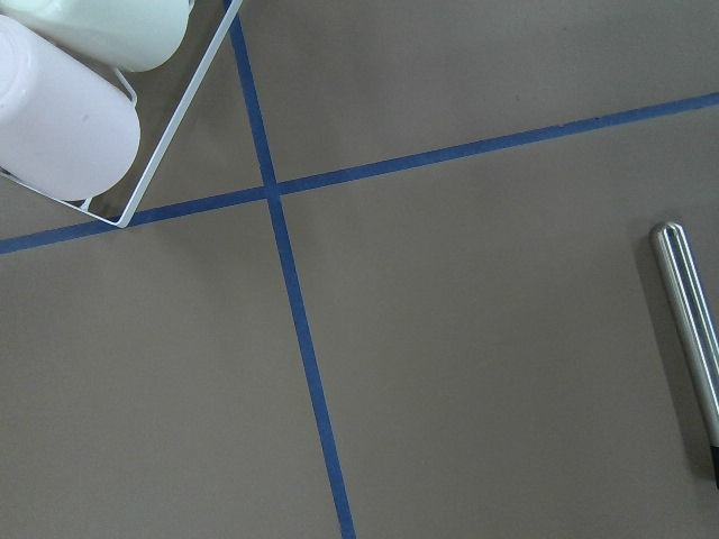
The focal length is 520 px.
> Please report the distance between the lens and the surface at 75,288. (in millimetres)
377 millimetres
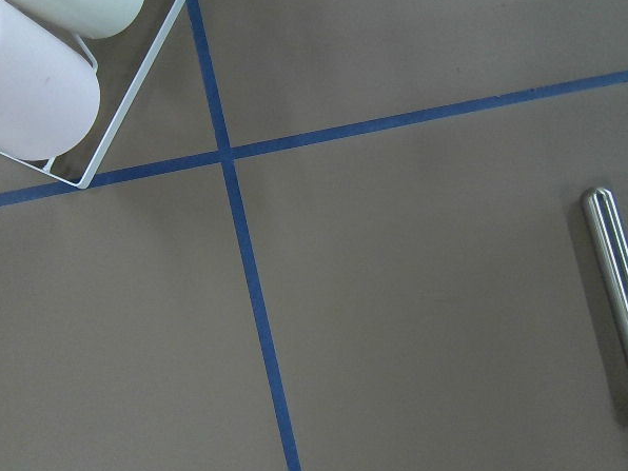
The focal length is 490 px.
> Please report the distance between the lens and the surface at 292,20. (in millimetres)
404 millimetres
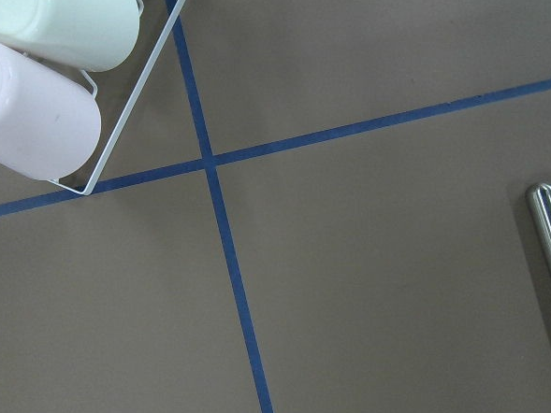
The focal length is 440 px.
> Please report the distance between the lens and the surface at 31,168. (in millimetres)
282 millimetres
